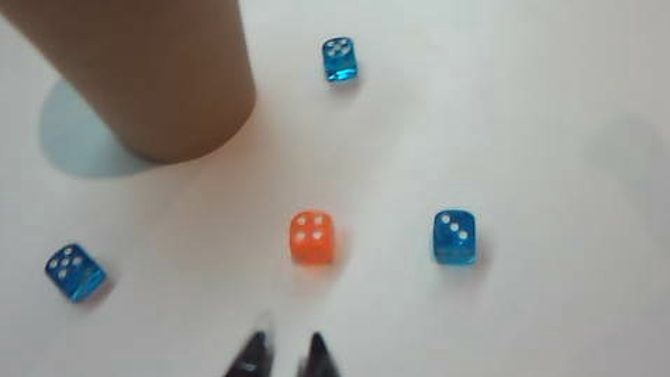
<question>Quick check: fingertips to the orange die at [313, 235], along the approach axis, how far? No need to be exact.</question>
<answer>3 inches</answer>
